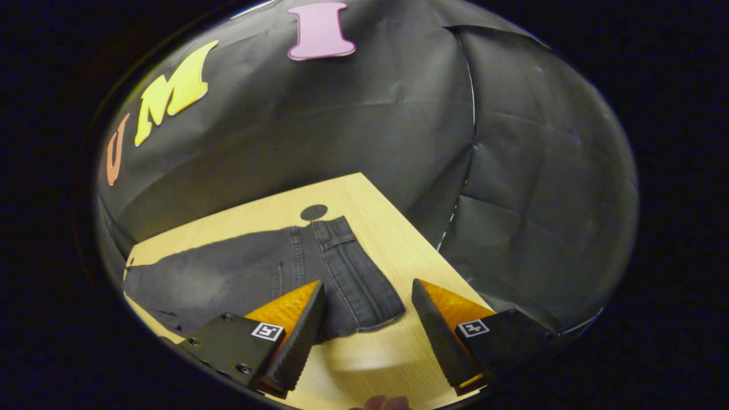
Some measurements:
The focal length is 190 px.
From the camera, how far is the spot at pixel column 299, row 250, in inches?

About 9 inches.

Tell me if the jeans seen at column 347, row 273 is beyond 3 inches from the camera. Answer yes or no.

Yes.

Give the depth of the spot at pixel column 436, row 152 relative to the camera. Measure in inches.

I'd estimate 19 inches.

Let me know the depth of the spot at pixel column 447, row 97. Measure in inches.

The spot at pixel column 447, row 97 sits about 16 inches away.

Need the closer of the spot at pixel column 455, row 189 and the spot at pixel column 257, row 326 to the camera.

The spot at pixel column 257, row 326 is nearer the lens.

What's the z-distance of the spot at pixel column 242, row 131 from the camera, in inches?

12 inches or so.

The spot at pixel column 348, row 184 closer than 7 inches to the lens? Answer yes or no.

No.

